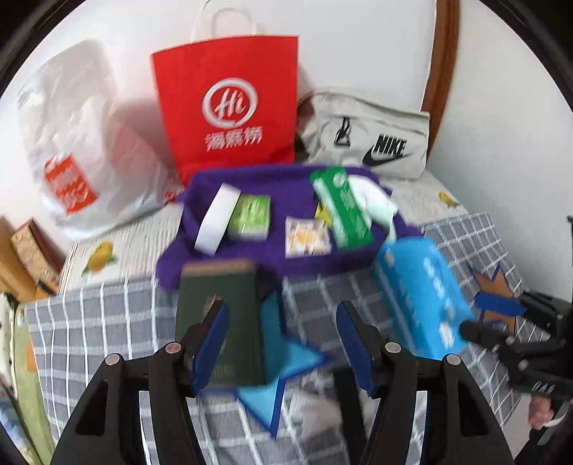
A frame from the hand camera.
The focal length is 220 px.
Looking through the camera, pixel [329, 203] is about 0.305 m away.
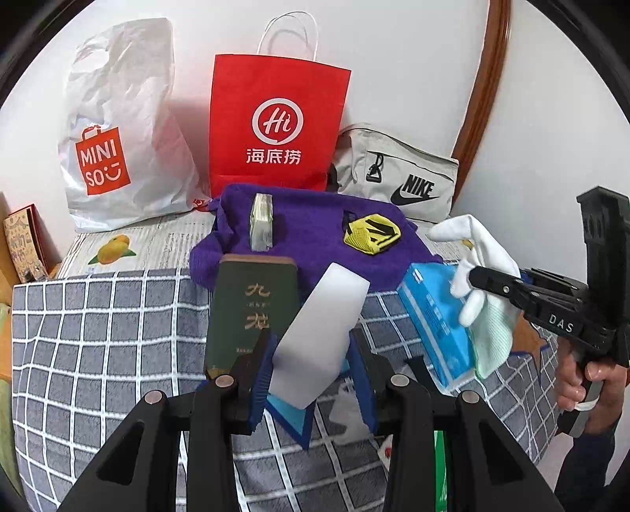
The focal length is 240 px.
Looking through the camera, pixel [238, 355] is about 0.160 m away.
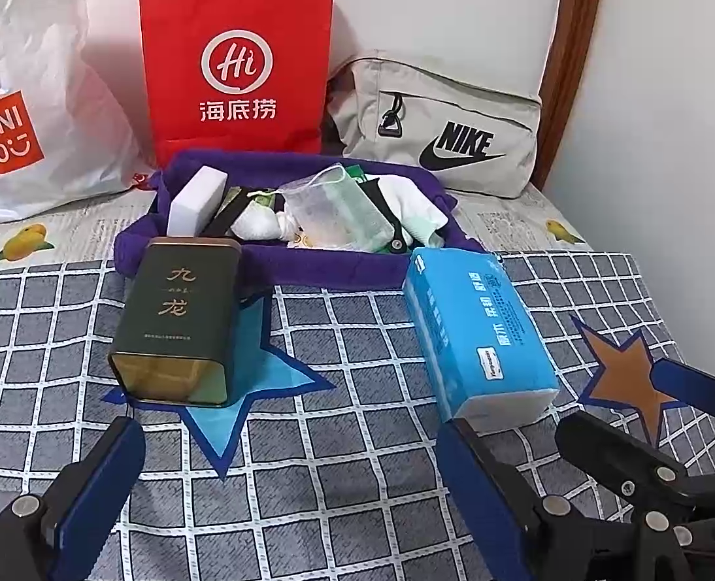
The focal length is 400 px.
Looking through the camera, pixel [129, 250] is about 0.298 m away.
